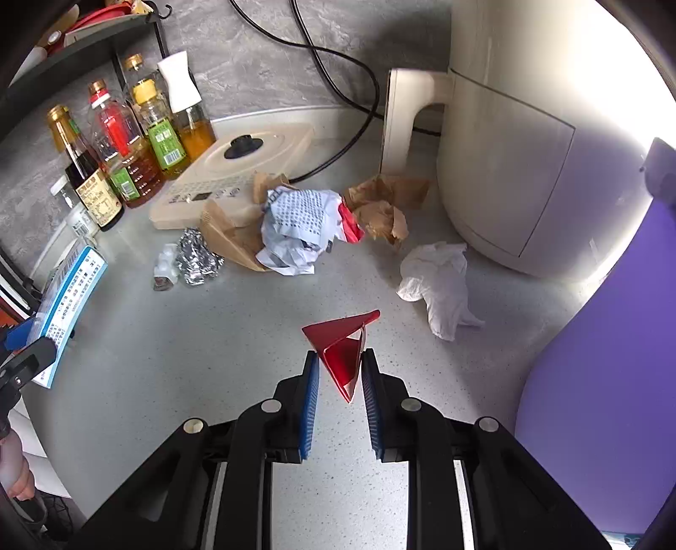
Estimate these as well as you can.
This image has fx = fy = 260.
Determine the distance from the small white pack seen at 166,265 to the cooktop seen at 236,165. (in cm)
Around 15.2 cm.
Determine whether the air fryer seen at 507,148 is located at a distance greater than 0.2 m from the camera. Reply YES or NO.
NO.
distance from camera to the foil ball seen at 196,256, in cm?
Roughly 18.3 cm from the viewpoint.
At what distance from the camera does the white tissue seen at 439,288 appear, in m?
It's roughly 0.157 m from the lens.
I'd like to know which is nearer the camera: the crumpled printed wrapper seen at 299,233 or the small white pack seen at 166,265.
The crumpled printed wrapper sits closer.
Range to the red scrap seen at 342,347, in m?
Looks like 0.119 m.
